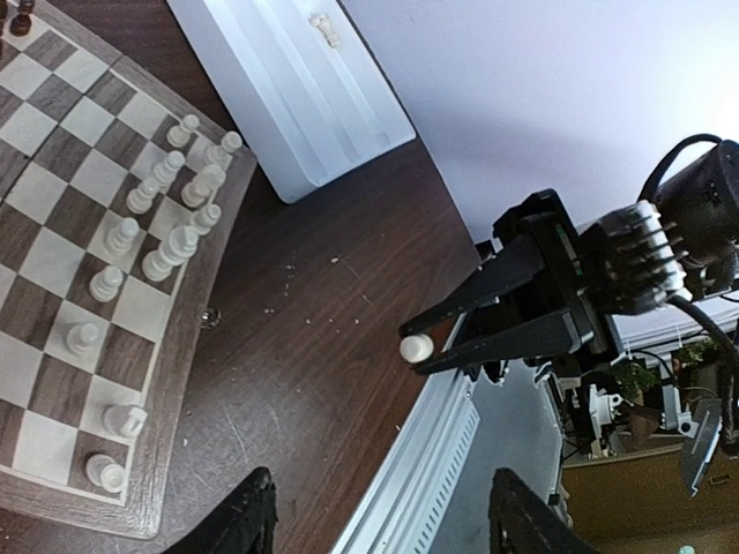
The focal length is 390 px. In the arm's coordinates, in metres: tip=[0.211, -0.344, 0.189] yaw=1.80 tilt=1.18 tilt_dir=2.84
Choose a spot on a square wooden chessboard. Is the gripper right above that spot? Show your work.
Square wooden chessboard: at (86, 120)
Spot straight below the gripper: (169, 466)
Gap right in the picture ≈ -0.119 m
Gap up in the picture ≈ 0.180 m
Picture right, in the arm's axes = (cos(yaw), sin(yaw)) = (cos(1.80), sin(1.80)) = (-0.227, 0.974)
Picture up, in the arm's axes = (-sin(yaw), cos(yaw)) = (-0.974, -0.227)
Move = gap right * picture right + gap up * picture up = -0.119 * (-0.227, 0.974) + 0.180 * (-0.974, -0.227) = (-0.148, -0.157) m
Target = tip + move = (0.211, -0.344) + (-0.148, -0.157) = (0.063, -0.501) m
Distance to move = sqrt((-0.148)^2 + (-0.157)^2) = 0.216 m
Lined up (within 0.02 m)? 0.216 >= 0.02, so no
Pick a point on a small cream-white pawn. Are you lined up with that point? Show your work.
Small cream-white pawn: at (178, 135)
Spot straight below the gripper: (169, 466)
Gap right in the picture ≈ -0.056 m (measured in the arm's xy plane; from this camera angle, the point appears right of the landing spot)
Gap up in the picture ≈ 0.203 m
Picture right, in the arm's axes = (cos(yaw), sin(yaw)) = (cos(1.80), sin(1.80)) = (-0.227, 0.974)
Picture up, in the arm's axes = (-sin(yaw), cos(yaw)) = (-0.974, -0.227)
Move = gap right * picture right + gap up * picture up = -0.056 * (-0.227, 0.974) + 0.203 * (-0.974, -0.227) = (-0.185, -0.101) m
Target = tip + move = (0.211, -0.344) + (-0.185, -0.101) = (0.026, -0.445) m
Distance to move = sqrt((-0.185)^2 + (-0.101)^2) = 0.211 m
Lined up (within 0.02 m)? 0.211 >= 0.02, so no
